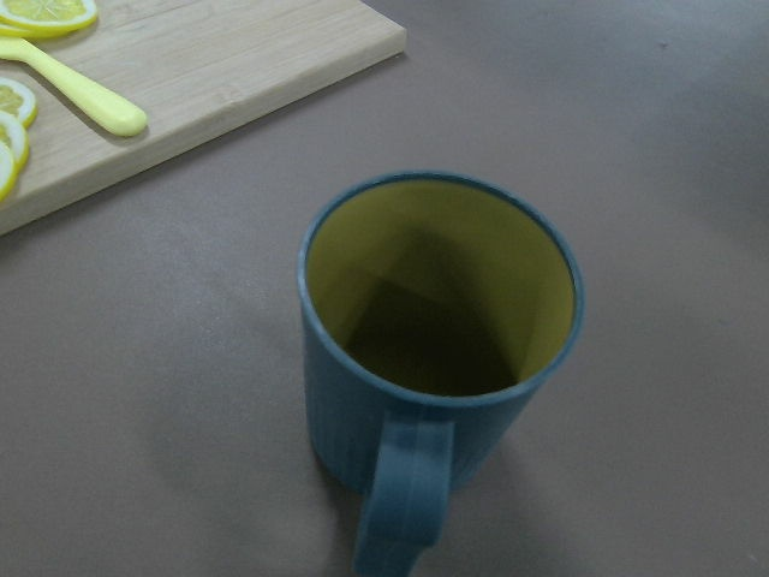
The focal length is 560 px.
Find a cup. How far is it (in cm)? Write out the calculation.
Location: (441, 287)
Edges: (320, 459), (506, 192)
Size in the image = √((506 - 320)² + (459 - 192)²) = 325 px
Physical size ≈ 11.8 cm
Distance = focal length × physical size / size in the image = 560 × 11.8 / 325 = 20.3 cm
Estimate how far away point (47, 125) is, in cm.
29.0
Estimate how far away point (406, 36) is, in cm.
39.6
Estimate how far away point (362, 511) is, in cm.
20.8
